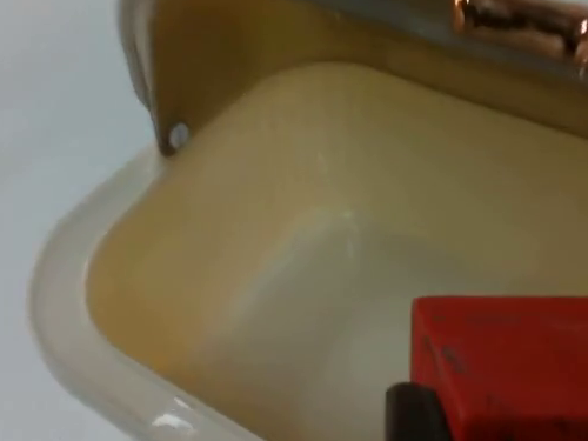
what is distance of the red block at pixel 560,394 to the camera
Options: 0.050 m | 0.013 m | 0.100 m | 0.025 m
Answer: 0.100 m
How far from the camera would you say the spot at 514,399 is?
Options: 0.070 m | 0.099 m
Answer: 0.099 m
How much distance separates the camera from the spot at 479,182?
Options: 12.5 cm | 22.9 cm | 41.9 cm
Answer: 41.9 cm
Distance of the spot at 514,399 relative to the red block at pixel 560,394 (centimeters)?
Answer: 0.7 cm
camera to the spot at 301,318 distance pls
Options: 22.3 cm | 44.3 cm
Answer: 44.3 cm
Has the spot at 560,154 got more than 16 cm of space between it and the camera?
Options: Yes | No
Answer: Yes
